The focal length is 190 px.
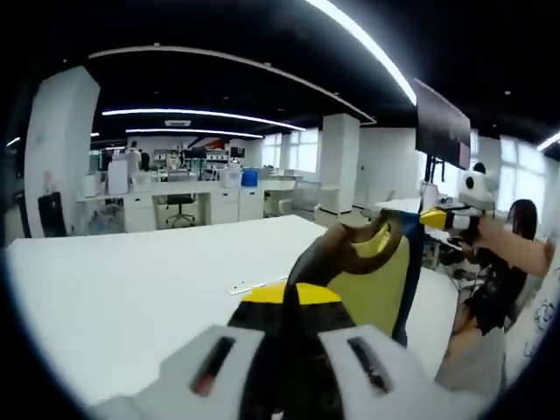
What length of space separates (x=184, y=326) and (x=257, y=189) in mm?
2426

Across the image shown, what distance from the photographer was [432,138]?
0.614 meters

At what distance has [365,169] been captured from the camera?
515.0cm

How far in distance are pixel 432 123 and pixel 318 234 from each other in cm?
86.8

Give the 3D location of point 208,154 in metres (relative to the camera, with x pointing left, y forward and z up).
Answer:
(2.541, 5.354, 1.625)

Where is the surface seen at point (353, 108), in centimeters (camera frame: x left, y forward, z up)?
(-159.1, 385.7, 234.4)

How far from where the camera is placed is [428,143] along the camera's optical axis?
2.030 feet

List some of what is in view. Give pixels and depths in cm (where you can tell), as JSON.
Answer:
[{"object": "garment", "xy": [373, 275], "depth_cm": 16.8}, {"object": "white tabletop", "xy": [131, 281]}, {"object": "thin pale strip", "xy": [245, 290]}]

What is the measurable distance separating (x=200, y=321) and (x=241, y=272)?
0.262 m

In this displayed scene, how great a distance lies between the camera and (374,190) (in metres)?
4.967

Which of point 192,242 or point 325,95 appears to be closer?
point 192,242

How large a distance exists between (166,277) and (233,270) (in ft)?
0.804

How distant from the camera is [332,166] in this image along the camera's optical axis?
472.4 centimetres

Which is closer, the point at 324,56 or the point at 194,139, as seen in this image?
the point at 324,56

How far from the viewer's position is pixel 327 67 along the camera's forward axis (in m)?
2.477

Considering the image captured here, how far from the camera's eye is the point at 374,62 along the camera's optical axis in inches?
81.20

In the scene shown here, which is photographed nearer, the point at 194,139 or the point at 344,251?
the point at 344,251

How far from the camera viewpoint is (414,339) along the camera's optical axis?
0.297 metres
